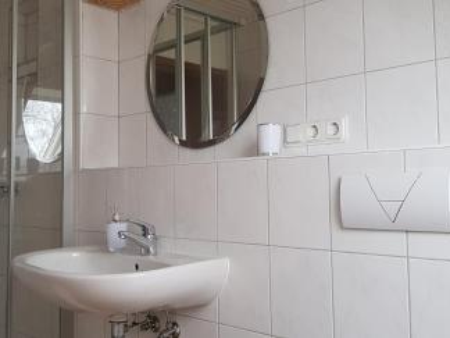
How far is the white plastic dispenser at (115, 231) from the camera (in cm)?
183.1
